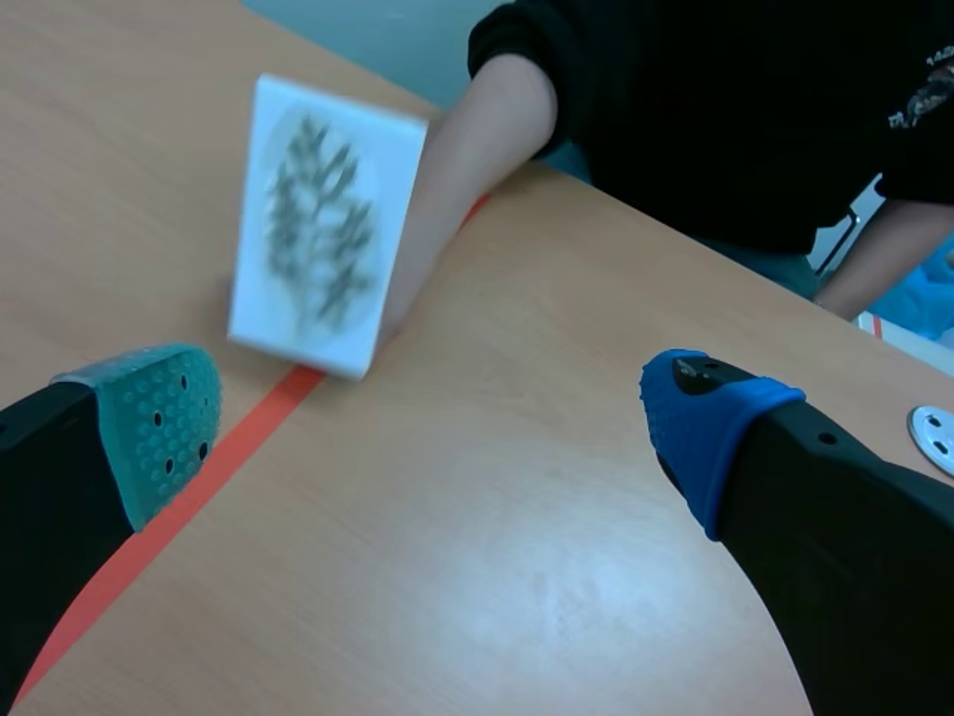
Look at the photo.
Query: Would the white card go between two walls 4 cm apart?
A. Yes B. No
Result: B.
Query: How long is the white card, measured along its longest visible side?
A. 15.2 cm B. 8.0 cm C. 28.6 cm
Result: A.
